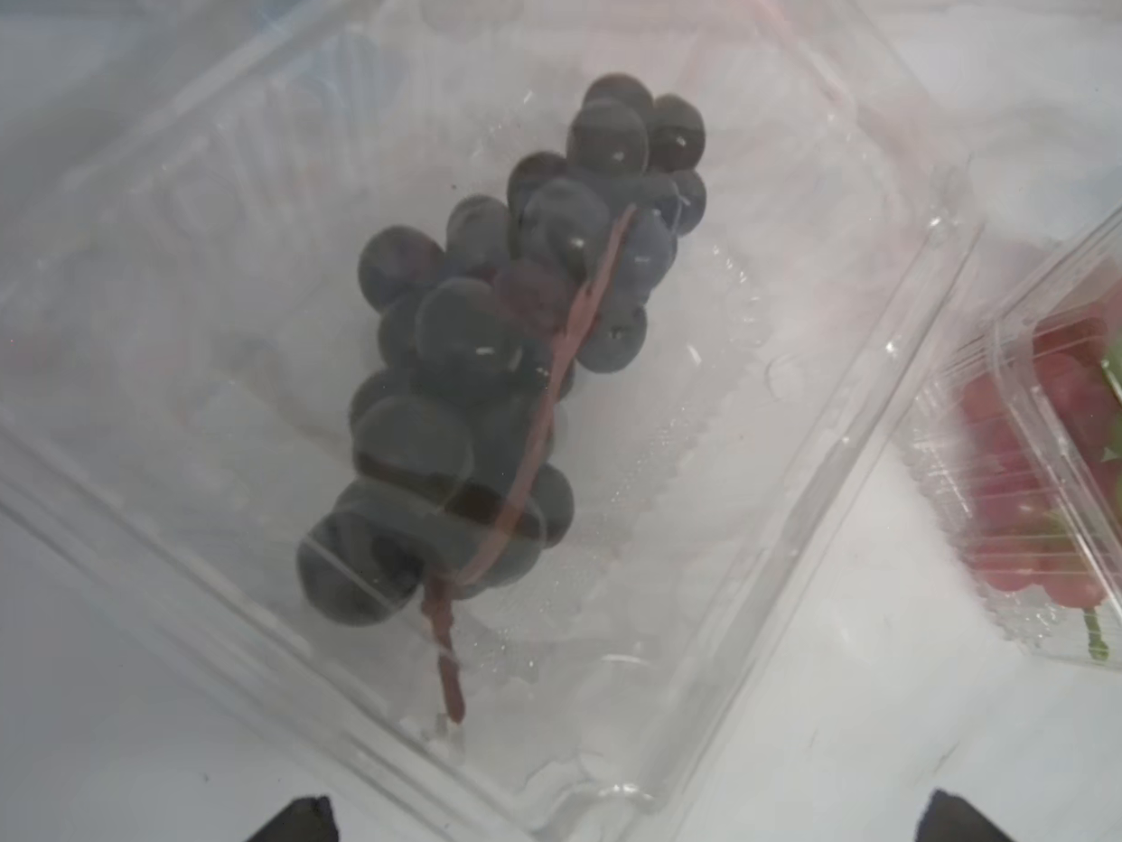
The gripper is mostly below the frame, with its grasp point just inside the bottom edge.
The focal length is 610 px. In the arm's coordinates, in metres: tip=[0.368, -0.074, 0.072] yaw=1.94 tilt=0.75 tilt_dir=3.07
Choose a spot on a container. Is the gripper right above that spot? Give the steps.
Container: at (118, 314)
Where the gripper would land: (541, 757)
Offset right in the picture ≈ -0.097 m
Offset up in the picture ≈ 0.093 m
Picture right, in the arm's axes = (cos(yaw), sin(yaw)) = (cos(1.94), sin(1.94)) = (-0.361, 0.933)
Picture up, in the arm's axes = (-sin(yaw), cos(yaw)) = (-0.933, -0.361)
Move = offset right * picture right + offset up * picture up = -0.097 * (-0.361, 0.933) + 0.093 * (-0.933, -0.361) = (-0.052, -0.124) m
Goal = tip + move = (0.368, -0.074) + (-0.052, -0.124) = (0.316, -0.198) m
Distance to move = sqrt((-0.052)^2 + (-0.124)^2) = 0.134 m
Lined up (within 0.02 m)? 0.134 >= 0.02, so no
